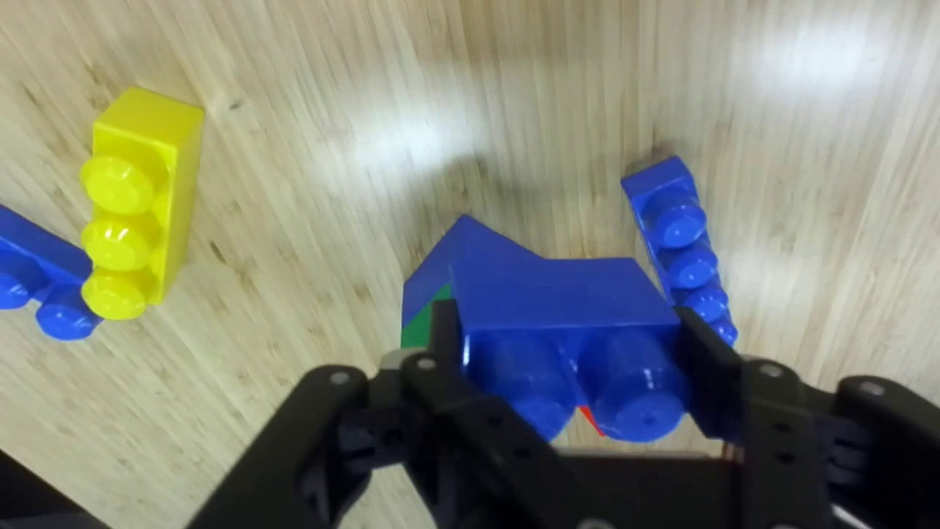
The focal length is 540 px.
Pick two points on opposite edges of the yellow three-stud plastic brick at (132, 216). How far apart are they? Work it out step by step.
Actual size ≈ 10.5 cm
Opposite edges: (117, 319), (151, 92)
Size in pixels = √((151 - 117)² + (319 - 92)²) = 230 px
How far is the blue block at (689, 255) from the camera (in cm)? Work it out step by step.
Actual size ≈ 3.1 cm
Opposite edges: (655, 269), (711, 247)
Size in pixels = √((711 - 655)² + (269 - 247)²) = 60 px
Distance from the camera = focal length × actual size / size in pixels = 540 × 3.1 / 60 = 27.9 cm
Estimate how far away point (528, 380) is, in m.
0.129
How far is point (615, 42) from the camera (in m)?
0.241
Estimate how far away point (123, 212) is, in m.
0.219
